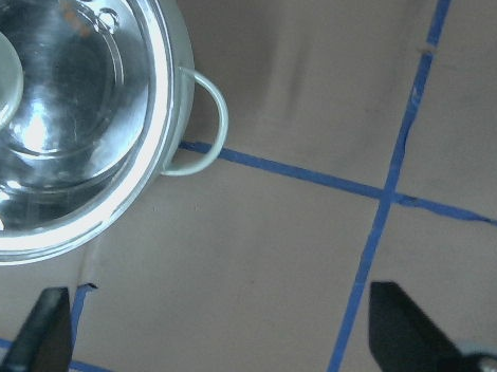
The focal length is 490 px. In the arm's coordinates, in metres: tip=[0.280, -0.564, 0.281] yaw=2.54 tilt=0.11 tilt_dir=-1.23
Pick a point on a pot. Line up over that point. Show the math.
Pot: at (19, 75)
Going straight down, the gripper lands at: (223, 167)
Offset right in the image ≈ -0.113 m
Offset up in the image ≈ 0.080 m
Image right, in the arm's axes = (cos(yaw), sin(yaw)) = (cos(2.54), sin(2.54)) = (-0.824, 0.566)
Image up, in the arm's axes = (-sin(yaw), cos(yaw)) = (-0.566, -0.824)
Move = offset right * image right + offset up * image up = -0.113 * (-0.824, 0.566) + 0.080 * (-0.566, -0.824) = (0.048, -0.130) m
New position = tip + move = (0.280, -0.564) + (0.048, -0.130) = (0.328, -0.694) m
Distance to move = sqrt(0.048^2 + (-0.130)^2) = 0.139 m
Lined up before the move (within 0.02 m)? 0.139 >= 0.02, so no
